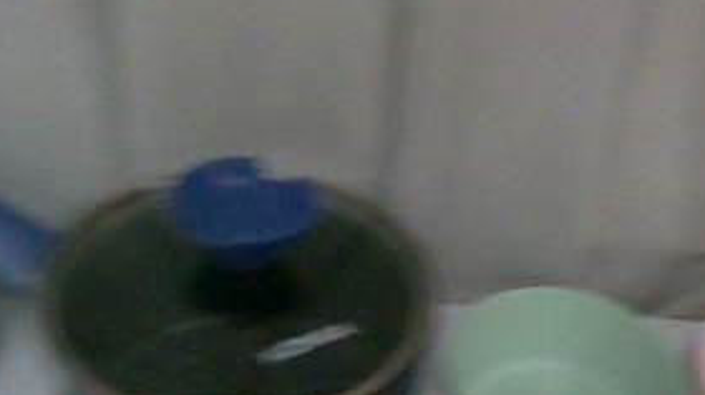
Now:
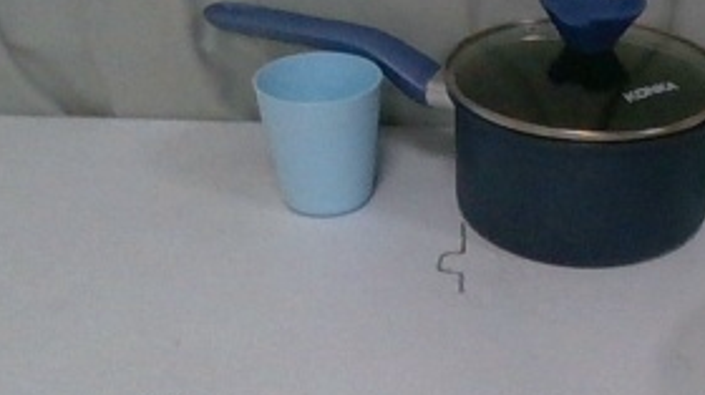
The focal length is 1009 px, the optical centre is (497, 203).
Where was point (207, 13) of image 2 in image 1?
out of view
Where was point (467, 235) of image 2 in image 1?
out of view
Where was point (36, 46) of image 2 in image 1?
out of view
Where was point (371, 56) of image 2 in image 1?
out of view
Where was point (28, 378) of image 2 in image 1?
out of view
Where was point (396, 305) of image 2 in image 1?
out of view
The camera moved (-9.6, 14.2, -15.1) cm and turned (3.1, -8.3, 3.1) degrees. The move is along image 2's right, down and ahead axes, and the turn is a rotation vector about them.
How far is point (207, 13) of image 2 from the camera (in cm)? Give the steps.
Same point in image 1: out of view, so can't triangulate
Depth ≈ 66.0 cm
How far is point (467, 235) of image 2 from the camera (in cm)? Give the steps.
Same point in image 1: out of view, so can't triangulate
Depth ≈ 61.3 cm
